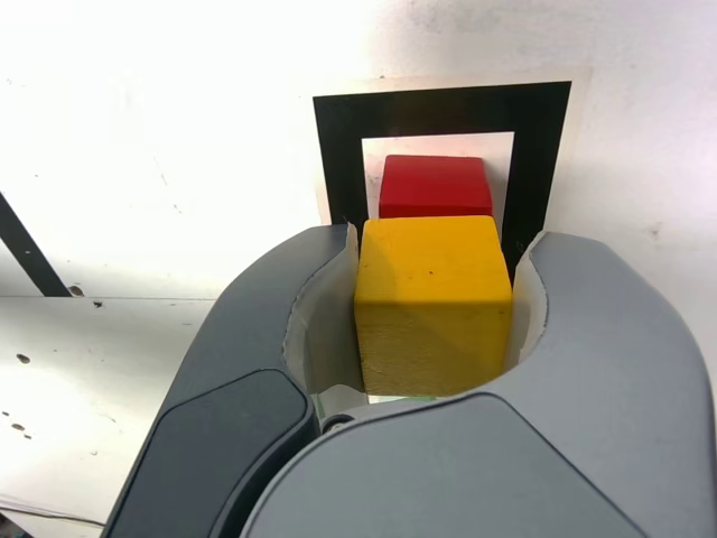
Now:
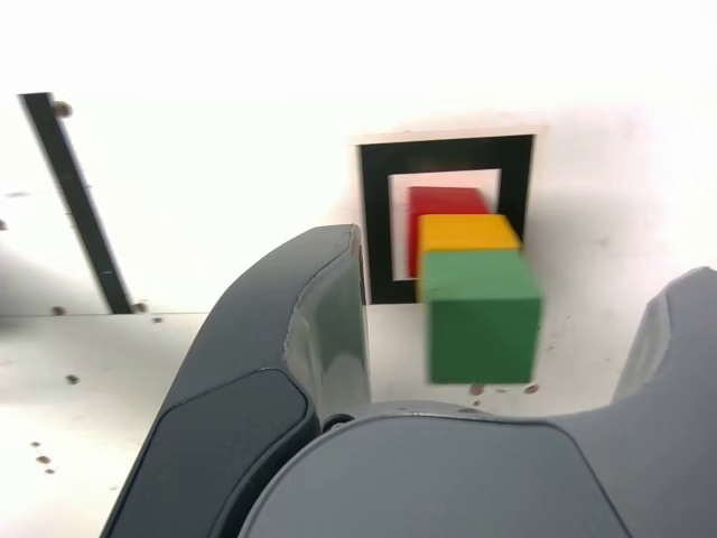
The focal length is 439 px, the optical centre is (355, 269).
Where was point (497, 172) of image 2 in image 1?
[511, 136]
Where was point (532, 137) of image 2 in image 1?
[567, 85]
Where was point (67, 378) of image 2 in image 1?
[18, 357]
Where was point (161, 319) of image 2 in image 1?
[101, 304]
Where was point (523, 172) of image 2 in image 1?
[550, 136]
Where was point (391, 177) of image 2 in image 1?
[364, 142]
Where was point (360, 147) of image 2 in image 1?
[316, 100]
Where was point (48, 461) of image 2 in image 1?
[22, 428]
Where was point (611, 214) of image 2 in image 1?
[670, 195]
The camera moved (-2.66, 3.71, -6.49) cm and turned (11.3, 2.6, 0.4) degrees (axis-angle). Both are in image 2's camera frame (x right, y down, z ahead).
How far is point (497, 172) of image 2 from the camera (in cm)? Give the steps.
Match in image 1: (511, 136)
Lens distortion: small
Without the rotation = (511, 136) rotated by (-11.3, -2.6, -0.4) degrees = (483, 227)
Shift in y = 227 - 172 = 55 px
Pixels from centre = 227 - 269 = -42 px
Depth = (focal length * move down - pixels from centre * move ahead) / shift = (439 * 3.71 - (-42) * (-6.49)) / 55 = (1628.69 - 272.58) / 55 = 1356.11 / 55 = 24.7 cm
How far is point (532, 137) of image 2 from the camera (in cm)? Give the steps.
Match in image 1: (567, 85)
Lens distortion: small
Without the rotation = (567, 85) rotated by (-11.3, -2.6, -0.4) degrees = (531, 181)
Shift in y = 181 - 137 = 44 px
Pixels from centre = 181 - 269 = -88 px
Depth = (focal length * move down - pixels from centre * move ahead) / shift = (439 * 3.71 - (-88) * (-6.49)) / 44 = (1628.69 - 571.12) / 44 = 1057.57 / 44 = 24.0 cm
